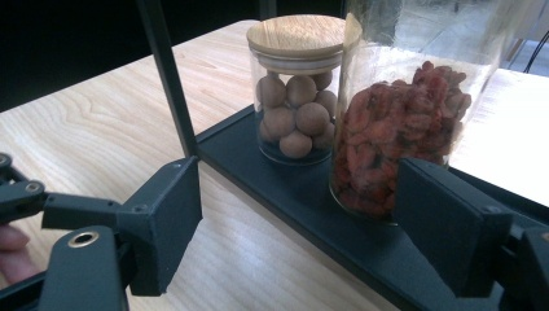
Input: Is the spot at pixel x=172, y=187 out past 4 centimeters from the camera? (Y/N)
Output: Y
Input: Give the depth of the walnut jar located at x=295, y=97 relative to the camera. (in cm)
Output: Approximately 21.8 centimeters.
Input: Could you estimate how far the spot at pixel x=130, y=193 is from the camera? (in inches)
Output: Around 10.1 inches.
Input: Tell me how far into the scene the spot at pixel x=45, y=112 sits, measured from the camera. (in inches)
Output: It's roughly 15.4 inches from the lens.
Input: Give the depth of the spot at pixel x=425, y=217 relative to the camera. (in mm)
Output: Its depth is about 83 millimeters.
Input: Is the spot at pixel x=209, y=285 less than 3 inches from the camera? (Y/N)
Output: N
